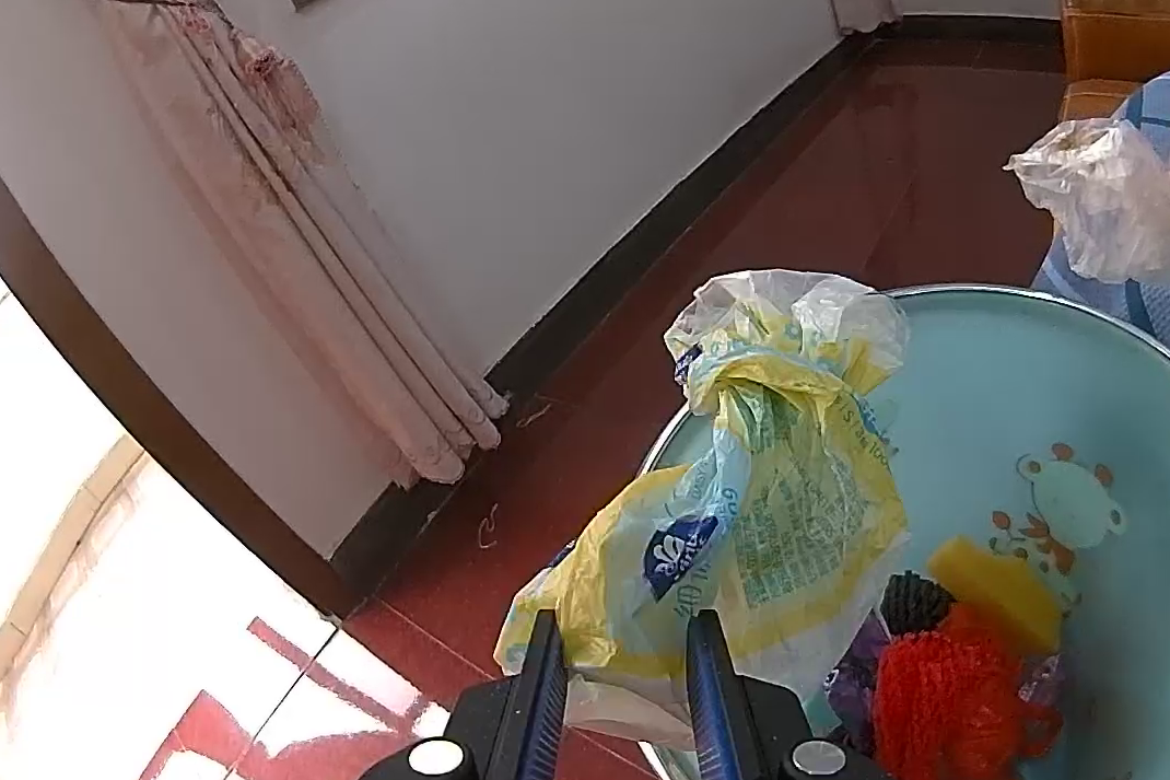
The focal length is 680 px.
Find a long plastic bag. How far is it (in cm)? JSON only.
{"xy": [784, 528], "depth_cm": 12.8}
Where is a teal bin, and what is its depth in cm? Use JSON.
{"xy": [1045, 430], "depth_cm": 25.5}
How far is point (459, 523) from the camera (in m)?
1.188
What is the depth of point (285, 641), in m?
1.150
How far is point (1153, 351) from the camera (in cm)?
18.3
